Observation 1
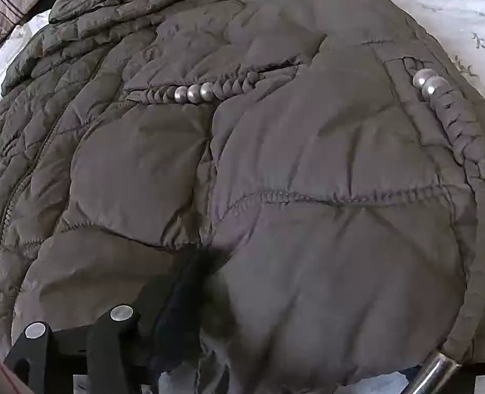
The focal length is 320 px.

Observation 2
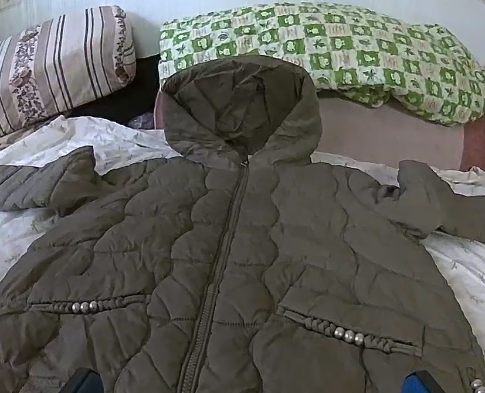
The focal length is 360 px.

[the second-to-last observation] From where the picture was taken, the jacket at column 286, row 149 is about 4.3 inches away.
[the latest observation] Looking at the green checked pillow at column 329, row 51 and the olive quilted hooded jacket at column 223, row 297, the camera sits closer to the olive quilted hooded jacket.
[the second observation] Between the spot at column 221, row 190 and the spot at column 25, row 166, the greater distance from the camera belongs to the spot at column 25, row 166.
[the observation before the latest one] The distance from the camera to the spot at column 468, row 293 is 2.4 inches.
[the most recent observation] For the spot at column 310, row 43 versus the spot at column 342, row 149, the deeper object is the spot at column 342, row 149.
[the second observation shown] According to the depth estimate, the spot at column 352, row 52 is 25.8 inches from the camera.
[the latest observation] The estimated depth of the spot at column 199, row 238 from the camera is 17.3 inches.
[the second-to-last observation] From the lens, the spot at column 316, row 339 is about 2.9 inches away.
